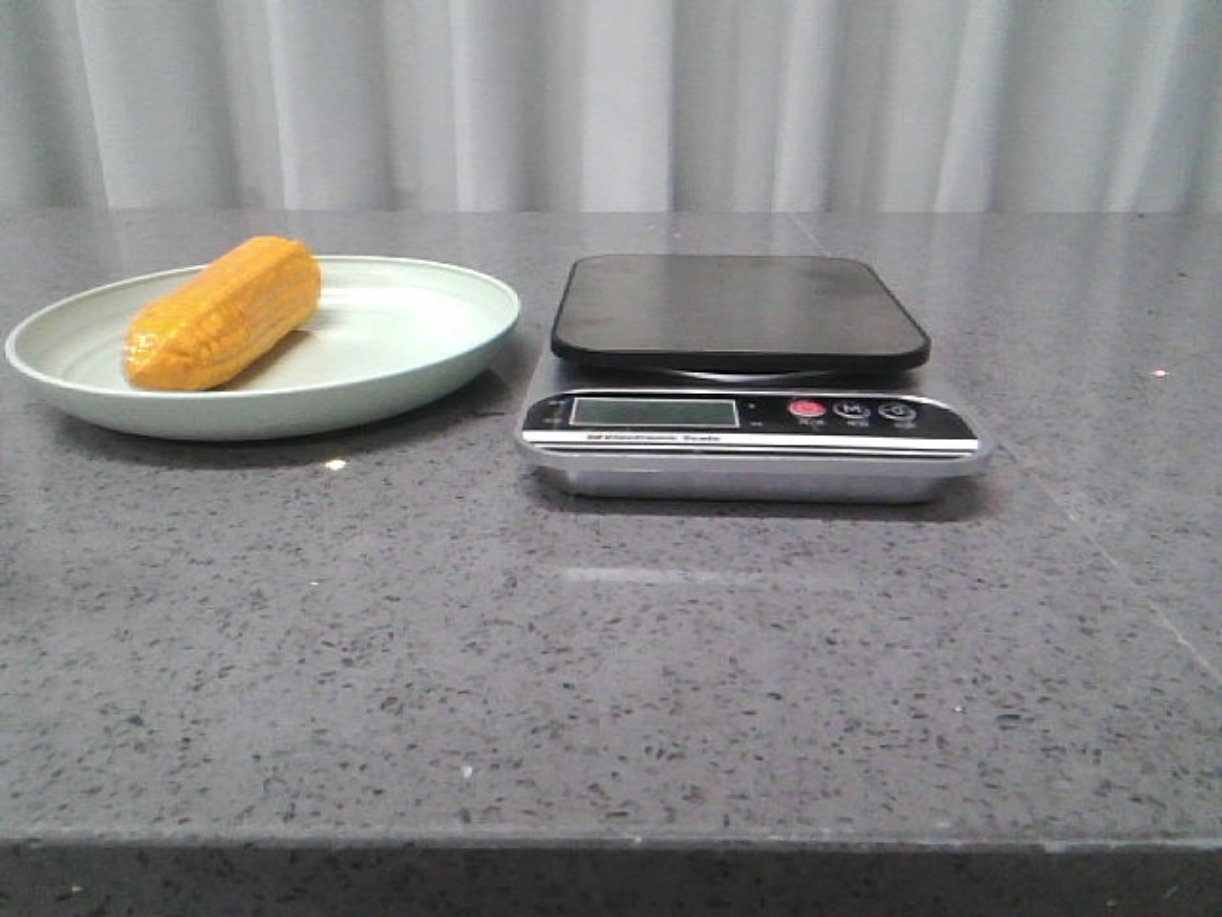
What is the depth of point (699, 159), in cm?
82.2
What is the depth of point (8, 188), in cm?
78.0
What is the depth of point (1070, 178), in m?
0.808
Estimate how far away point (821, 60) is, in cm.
72.3
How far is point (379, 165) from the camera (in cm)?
81.6
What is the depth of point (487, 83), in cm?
73.1
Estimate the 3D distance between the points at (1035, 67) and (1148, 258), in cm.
18.7
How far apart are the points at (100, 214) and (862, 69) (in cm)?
68.6
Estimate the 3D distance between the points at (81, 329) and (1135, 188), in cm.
74.9
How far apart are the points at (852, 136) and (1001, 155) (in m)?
0.137
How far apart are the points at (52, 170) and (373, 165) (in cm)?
28.2
